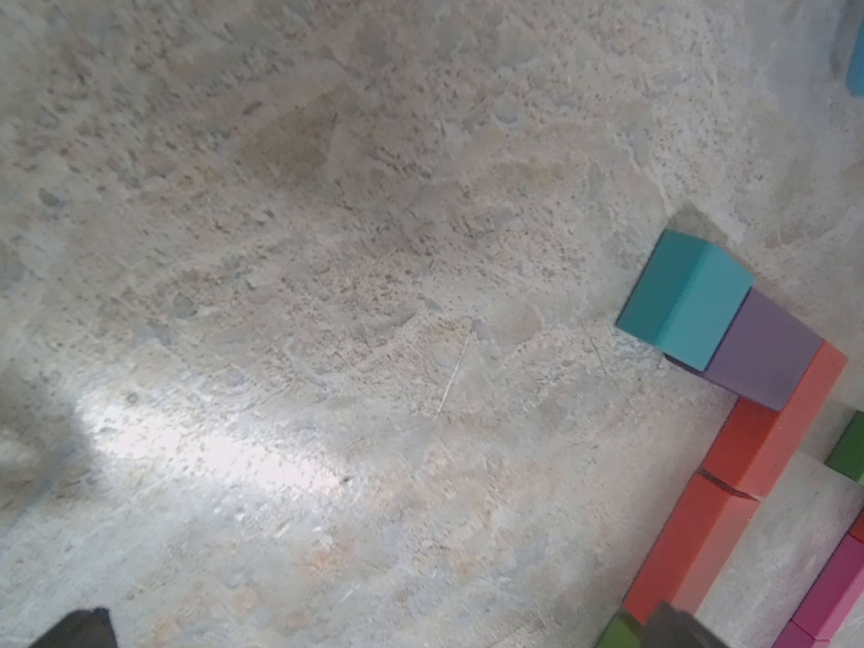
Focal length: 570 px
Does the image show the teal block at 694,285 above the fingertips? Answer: Yes.
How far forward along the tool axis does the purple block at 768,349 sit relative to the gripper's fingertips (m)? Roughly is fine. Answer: 0.09 meters.
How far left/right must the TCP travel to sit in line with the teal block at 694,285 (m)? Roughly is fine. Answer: 0.08 meters right.
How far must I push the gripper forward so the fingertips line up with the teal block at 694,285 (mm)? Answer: 77 millimeters.
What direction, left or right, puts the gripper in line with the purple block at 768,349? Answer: Right.
